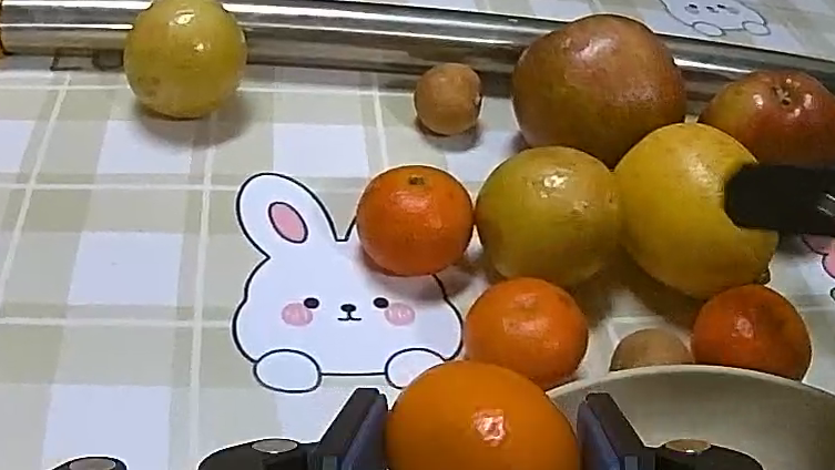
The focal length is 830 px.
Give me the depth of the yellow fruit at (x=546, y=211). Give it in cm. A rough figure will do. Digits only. 24
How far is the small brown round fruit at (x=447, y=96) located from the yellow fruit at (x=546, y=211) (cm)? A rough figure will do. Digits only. 8
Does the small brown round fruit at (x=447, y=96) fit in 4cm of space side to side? yes
